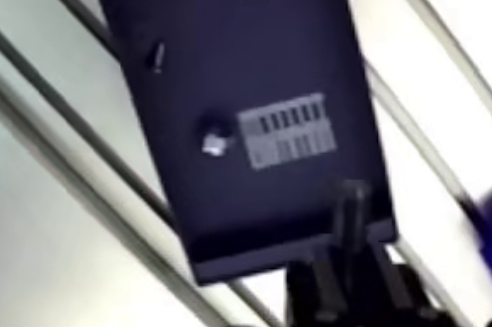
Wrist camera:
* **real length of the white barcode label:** 5 centimetres
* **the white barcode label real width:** 4 centimetres
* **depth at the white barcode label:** 37 centimetres
